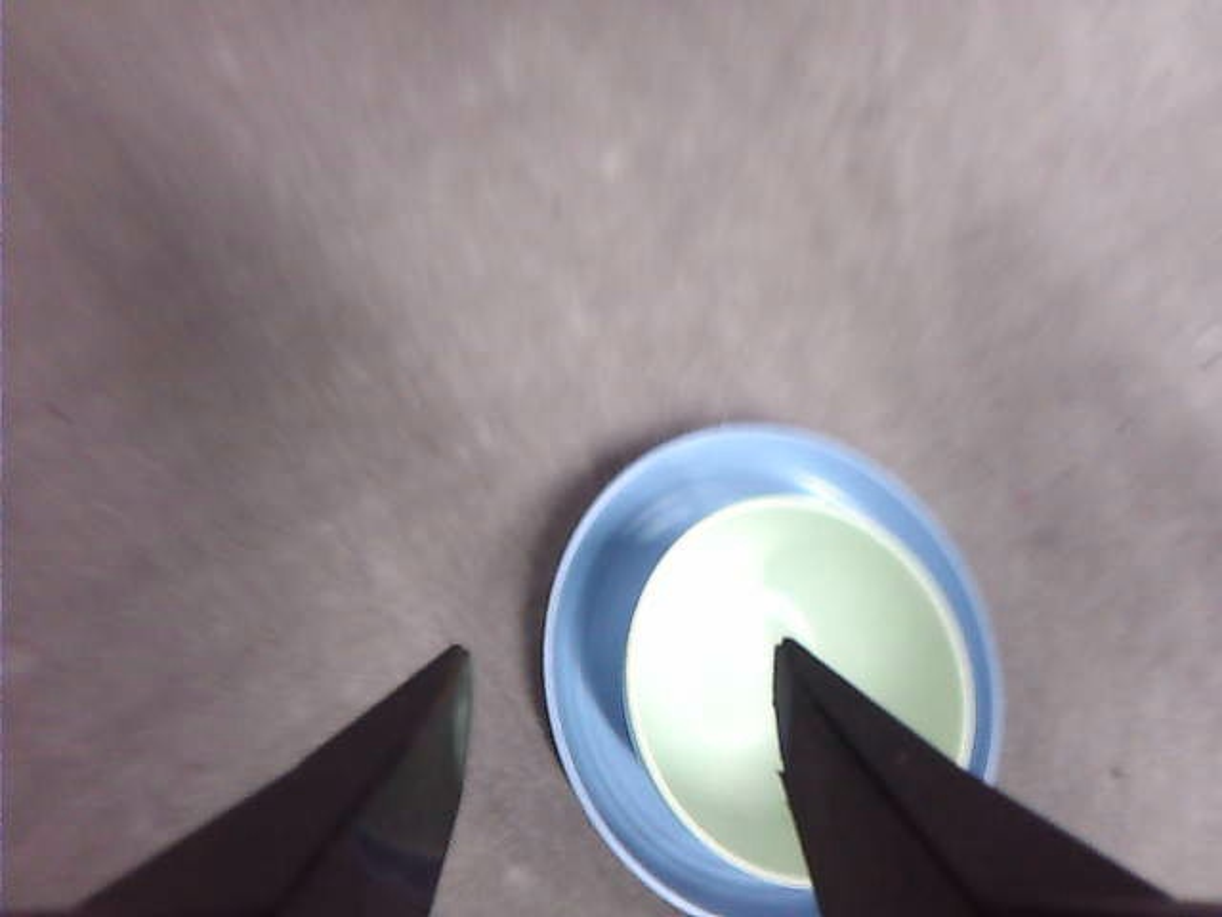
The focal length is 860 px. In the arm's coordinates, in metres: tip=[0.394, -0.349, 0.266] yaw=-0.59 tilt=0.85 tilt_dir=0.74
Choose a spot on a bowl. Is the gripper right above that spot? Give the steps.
Bowl: at (716, 631)
Where the gripper would land: (470, 808)
Offset right in the picture ≈ 0.099 m
Offset up in the picture ≈ 0.071 m
Picture right, in the arm's axes = (cos(yaw), sin(yaw)) = (cos(-0.59), sin(-0.59)) = (0.831, -0.556)
Picture up, in the arm's axes = (-sin(yaw), cos(yaw)) = (0.556, 0.831)
Move = offset right × picture right + offset up × picture up = 0.099 × (0.831, -0.556) + 0.071 × (0.556, 0.831) = (0.122, 0.004) m
New position = tip + move = (0.394, -0.349) + (0.122, 0.004) = (0.516, -0.345) m
Length of the move = √(0.122² + 0.004²) = 0.122 m
Lined up (within 0.02 m)? 0.122 ≥ 0.02, so no
